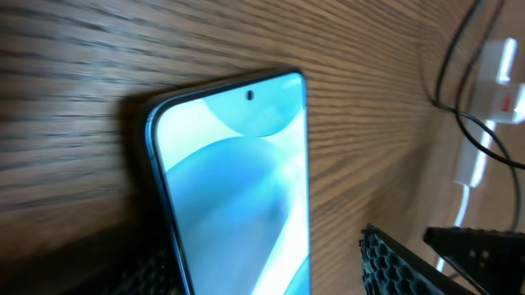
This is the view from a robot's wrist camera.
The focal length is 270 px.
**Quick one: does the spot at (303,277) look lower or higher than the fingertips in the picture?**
lower

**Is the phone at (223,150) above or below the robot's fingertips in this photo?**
above

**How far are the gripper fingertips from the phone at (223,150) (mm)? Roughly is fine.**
36 millimeters

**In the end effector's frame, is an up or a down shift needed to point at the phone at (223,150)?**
up

